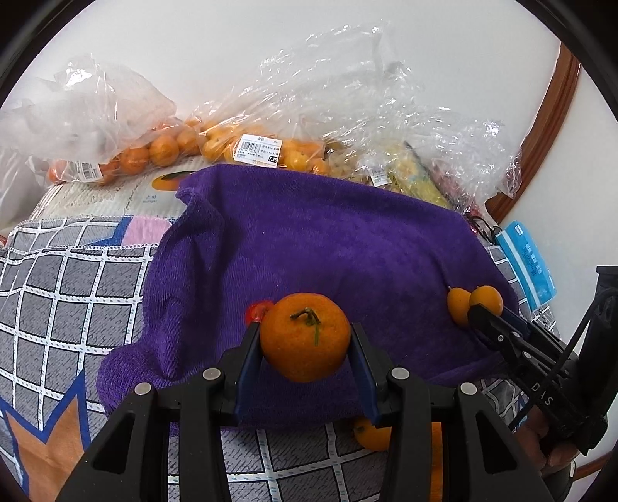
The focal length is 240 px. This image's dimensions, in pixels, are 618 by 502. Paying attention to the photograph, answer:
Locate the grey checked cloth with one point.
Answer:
(58, 278)

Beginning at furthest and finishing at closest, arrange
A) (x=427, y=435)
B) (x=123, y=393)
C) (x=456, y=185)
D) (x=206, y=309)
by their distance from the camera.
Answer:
(x=456, y=185), (x=206, y=309), (x=123, y=393), (x=427, y=435)

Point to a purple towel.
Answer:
[328, 251]

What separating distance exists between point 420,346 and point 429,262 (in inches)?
4.34

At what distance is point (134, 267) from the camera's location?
15.1 cm

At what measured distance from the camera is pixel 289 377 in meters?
0.101

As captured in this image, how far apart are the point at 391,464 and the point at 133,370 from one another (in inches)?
4.27

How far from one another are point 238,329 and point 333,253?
107 mm

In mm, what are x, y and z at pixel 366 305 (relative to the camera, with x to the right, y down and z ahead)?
(50, 30, 186)

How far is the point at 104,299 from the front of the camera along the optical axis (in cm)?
12.8

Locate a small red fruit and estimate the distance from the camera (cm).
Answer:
[257,311], 13.9 cm

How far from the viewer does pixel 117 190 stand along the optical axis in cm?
19.4

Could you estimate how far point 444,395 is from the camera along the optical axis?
0.216ft

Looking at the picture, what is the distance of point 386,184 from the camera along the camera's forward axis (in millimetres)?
285

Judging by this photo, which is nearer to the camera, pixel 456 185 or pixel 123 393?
pixel 123 393

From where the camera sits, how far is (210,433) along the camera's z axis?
0.049 meters

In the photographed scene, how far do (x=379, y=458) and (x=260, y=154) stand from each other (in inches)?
12.33

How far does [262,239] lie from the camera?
20.1cm

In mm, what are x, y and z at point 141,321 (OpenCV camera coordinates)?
(-109, 35, 129)

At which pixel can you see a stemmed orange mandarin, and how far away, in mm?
(305, 336), 95 mm

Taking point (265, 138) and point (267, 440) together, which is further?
point (265, 138)
